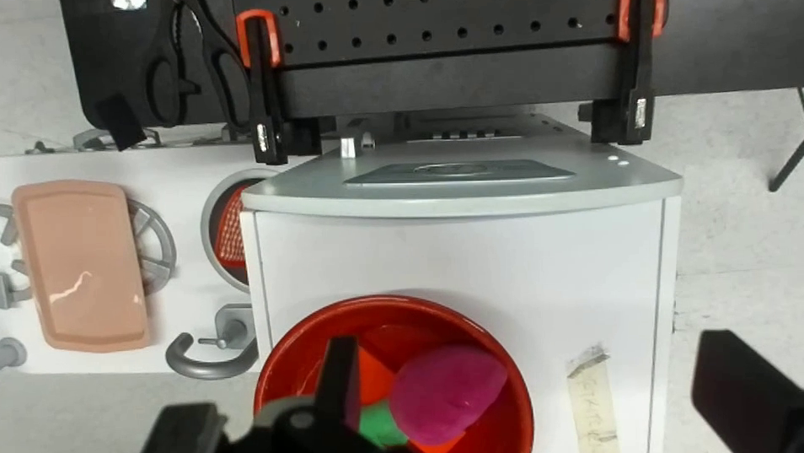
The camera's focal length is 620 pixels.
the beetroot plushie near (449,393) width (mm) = 66
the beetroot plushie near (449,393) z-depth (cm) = 33
